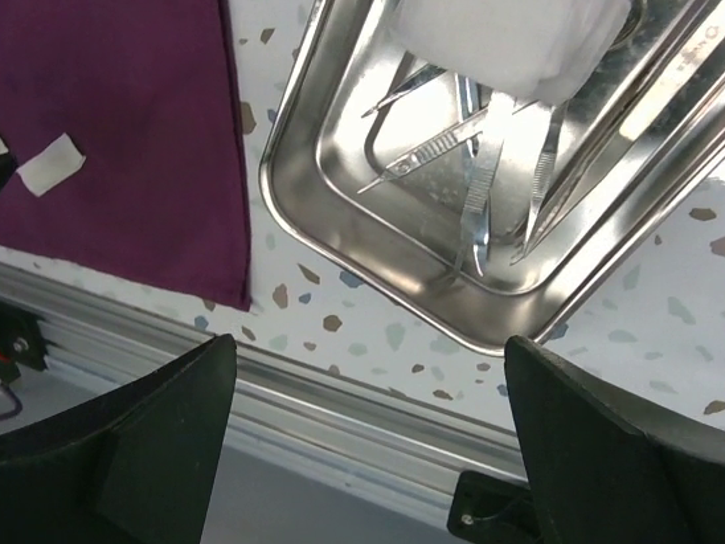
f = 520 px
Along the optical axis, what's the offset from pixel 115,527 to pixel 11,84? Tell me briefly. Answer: The camera's distance to pixel 11,84 is greater than its distance to pixel 115,527 by 26.8 cm.
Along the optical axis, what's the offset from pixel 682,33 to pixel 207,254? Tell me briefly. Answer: The camera's distance to pixel 207,254 is greater than its distance to pixel 682,33 by 15.8 cm.
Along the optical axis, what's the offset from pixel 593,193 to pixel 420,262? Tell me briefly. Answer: The camera's distance to pixel 420,262 is greater than its distance to pixel 593,193 by 5.6 cm.
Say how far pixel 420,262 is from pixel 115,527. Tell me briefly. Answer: Pixel 420,262 and pixel 115,527 sit about 23.1 cm from each other.
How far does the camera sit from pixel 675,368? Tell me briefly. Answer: Pixel 675,368 has a depth from the camera of 26.9 cm.
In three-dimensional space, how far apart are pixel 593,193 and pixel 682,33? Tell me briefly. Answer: The direct distance between pixel 593,193 and pixel 682,33 works out to 7.1 cm.
